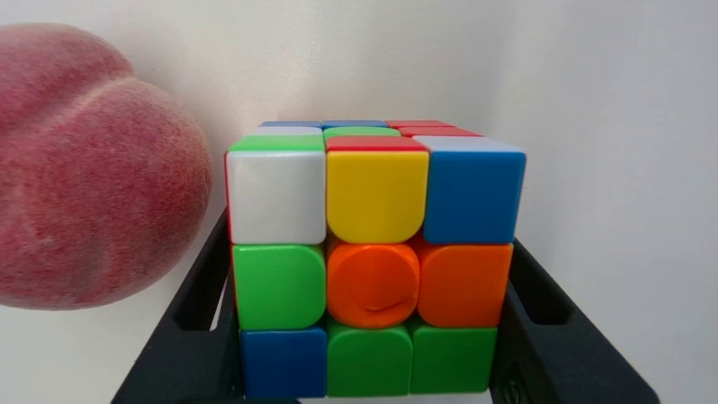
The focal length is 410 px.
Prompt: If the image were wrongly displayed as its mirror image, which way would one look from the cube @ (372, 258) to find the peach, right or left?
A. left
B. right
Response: B

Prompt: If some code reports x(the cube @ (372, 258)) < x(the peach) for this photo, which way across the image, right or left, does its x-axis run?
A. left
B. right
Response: A

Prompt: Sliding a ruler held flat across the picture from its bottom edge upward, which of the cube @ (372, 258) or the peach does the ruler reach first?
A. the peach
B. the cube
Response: B

